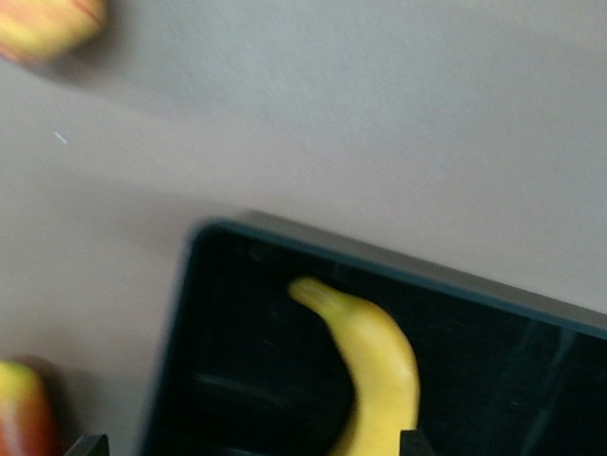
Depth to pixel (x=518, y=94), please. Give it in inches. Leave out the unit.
11.3
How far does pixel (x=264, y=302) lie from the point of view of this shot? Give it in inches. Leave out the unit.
12.0
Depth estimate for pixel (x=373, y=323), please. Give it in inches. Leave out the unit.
10.8
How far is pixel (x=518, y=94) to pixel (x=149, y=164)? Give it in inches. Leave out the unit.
8.6
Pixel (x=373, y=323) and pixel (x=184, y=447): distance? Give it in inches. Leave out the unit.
6.3
